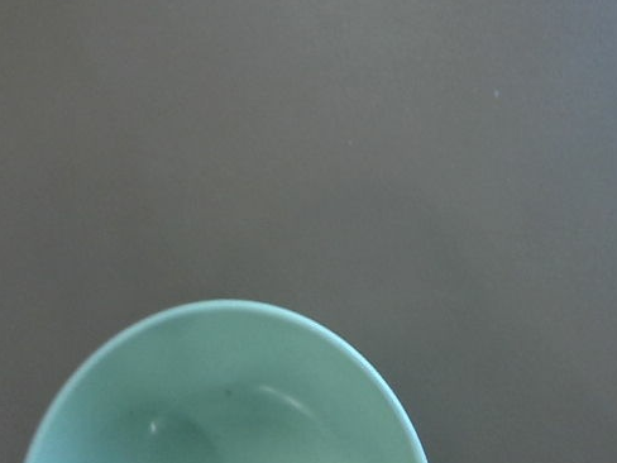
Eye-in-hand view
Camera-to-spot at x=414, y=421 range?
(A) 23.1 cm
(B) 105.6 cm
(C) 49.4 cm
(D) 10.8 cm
A

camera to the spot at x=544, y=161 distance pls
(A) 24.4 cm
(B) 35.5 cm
A

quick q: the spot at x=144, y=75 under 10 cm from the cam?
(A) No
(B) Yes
A

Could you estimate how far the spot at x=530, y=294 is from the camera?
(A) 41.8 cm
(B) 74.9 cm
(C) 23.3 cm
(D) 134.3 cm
C

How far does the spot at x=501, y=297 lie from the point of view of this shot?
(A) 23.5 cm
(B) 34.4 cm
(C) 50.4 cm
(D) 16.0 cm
A

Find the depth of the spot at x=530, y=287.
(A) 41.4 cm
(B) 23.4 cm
B

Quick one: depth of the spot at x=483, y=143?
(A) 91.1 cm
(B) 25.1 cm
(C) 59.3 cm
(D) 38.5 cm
B

